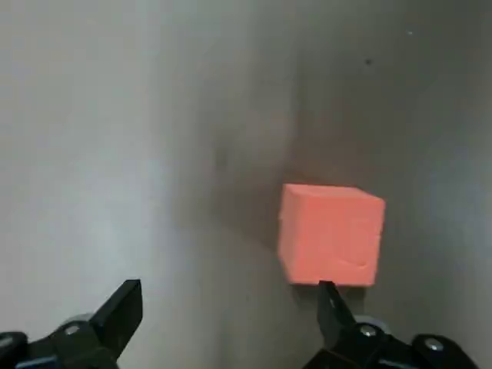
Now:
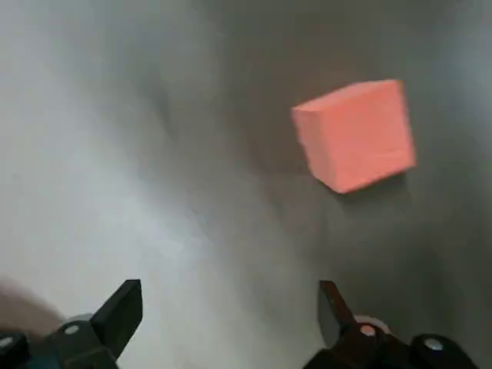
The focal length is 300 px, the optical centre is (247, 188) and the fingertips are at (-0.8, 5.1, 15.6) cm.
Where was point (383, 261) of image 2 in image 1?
out of view
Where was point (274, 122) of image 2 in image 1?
[263, 189]
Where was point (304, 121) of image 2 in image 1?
[289, 200]
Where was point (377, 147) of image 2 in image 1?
[343, 254]
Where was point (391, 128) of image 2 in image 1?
[364, 241]
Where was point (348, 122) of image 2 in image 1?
[326, 219]
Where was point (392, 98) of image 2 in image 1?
[375, 214]
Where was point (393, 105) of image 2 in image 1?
[373, 220]
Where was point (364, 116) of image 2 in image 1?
[343, 219]
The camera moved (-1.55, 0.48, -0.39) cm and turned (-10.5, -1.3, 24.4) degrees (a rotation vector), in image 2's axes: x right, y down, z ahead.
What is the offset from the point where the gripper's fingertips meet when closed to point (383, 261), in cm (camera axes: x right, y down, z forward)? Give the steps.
Match in image 1: out of view, so can't triangulate
Depth by eye ~ 31.5 cm
Right of the camera ~ 14.4 cm
Down from the camera ~ 7.8 cm
From the fingertips = (right, down, depth) - fingertips = (14.4, 7.8, 31.5) - (-0.8, 5.1, 15.6) = (15.2, 2.7, 15.9) cm
Between the fingers? no
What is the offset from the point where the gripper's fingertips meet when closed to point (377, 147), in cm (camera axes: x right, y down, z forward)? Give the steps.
Match in image 1: (343, 254)
Lens distortion: small
With the camera's turn undone = (343, 254) rotated by (10.5, 1.3, -24.4) degrees = (357, 153)
Shift in x = 357 - 377 = -20 px
Pixels from centre = 357 - 247 = 110 px
Depth = (focal length * move right - pixels from centre * move ahead) / shift = (300 * (-1.55) - 110 * (-0.39)) / (-20) = (-465 - (-42.9)) / (-20) = -422.1 / (-20) = 21.1 cm
Right of the camera = (x - centre x) * depth / focal length = (377 - 247) * 21.1 / 300 = 9.1 cm
Down from the camera = (y - centre y) * depth / focal length = (147 - 188) * 21.1 / 300 = -2.9 cm
From the fingertips = (right, down, depth) - fingertips = (9.1, -2.9, 21.1) - (-0.8, 5.1, 15.6) = (9.9, -8.0, 5.5) cm
Between the fingers? no
